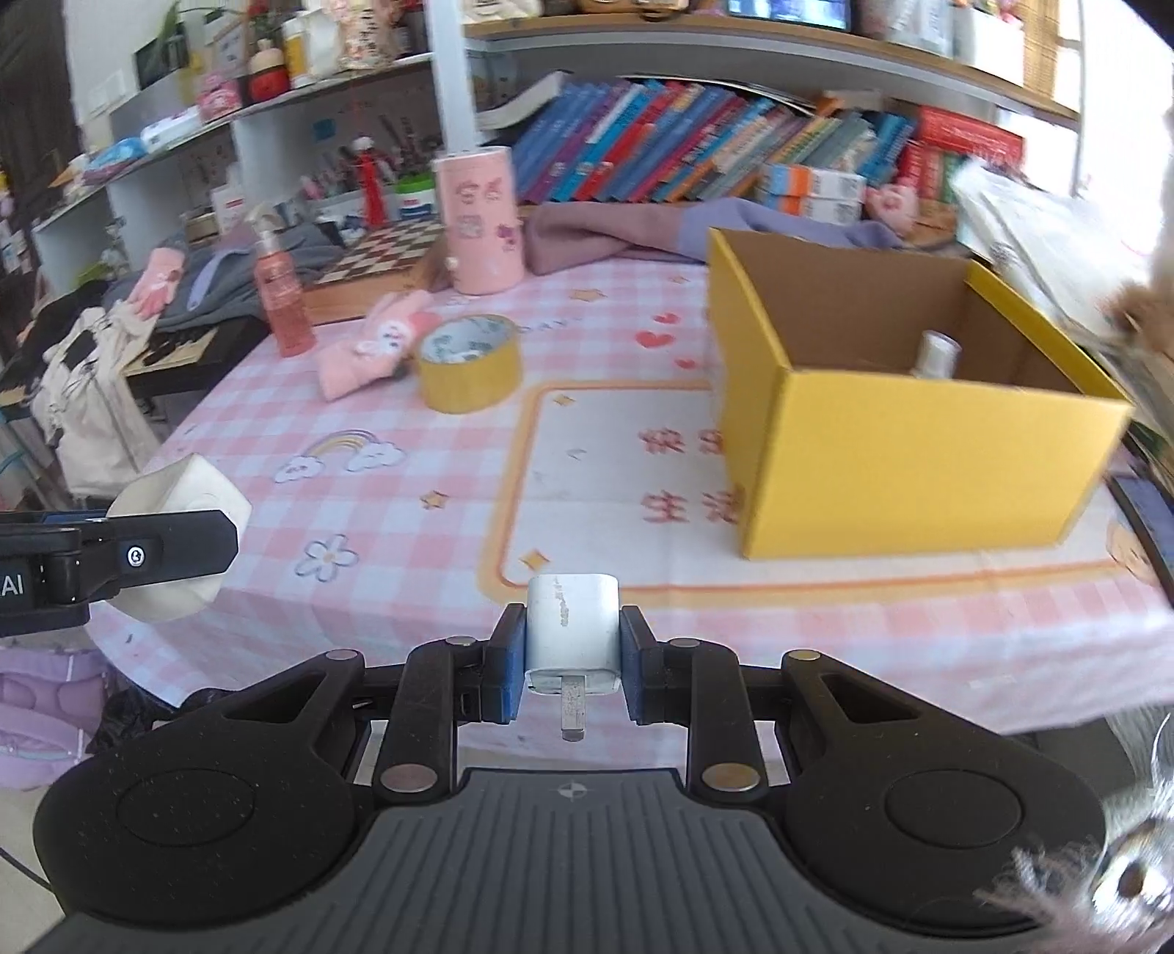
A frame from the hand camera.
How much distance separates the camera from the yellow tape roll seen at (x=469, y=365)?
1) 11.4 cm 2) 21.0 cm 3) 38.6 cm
3)
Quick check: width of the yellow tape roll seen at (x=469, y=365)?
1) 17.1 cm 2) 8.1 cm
2)
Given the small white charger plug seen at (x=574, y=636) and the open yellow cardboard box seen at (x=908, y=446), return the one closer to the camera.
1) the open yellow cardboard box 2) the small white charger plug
2)
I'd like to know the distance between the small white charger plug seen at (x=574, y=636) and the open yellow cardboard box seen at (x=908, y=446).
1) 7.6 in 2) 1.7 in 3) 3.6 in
1)
